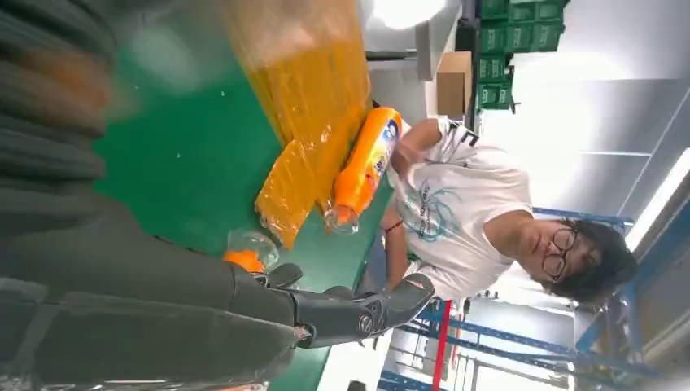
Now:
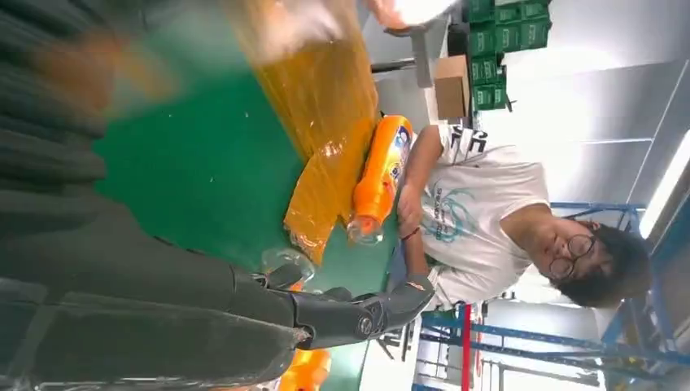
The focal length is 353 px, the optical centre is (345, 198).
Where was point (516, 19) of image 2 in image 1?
[529, 20]
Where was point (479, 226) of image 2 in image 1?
[462, 228]
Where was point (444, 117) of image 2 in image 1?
[443, 112]
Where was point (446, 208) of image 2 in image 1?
[432, 207]
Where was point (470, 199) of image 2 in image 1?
[456, 199]
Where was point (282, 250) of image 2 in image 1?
[250, 232]
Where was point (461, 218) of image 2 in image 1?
[446, 218]
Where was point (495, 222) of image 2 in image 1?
[478, 225]
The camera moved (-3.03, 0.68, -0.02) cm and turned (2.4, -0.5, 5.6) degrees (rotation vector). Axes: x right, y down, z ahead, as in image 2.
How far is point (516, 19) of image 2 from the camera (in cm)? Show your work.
Match in image 1: (529, 20)
Lens distortion: small
Corrected for the turn = (529, 20) rotated by (-2.4, 0.5, -5.6) degrees = (512, 21)
Disparity in x = 512 - 516 = -4 px, too small to triangulate
Depth ~ 273.5 cm
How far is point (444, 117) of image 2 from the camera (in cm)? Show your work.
Match in image 1: (443, 112)
Lens distortion: small
Corrected for the turn = (443, 112) rotated by (-2.4, 0.5, -5.6) degrees = (437, 118)
Disparity in x = 437 - 444 = -7 px, too small to triangulate
Depth ~ 163.7 cm
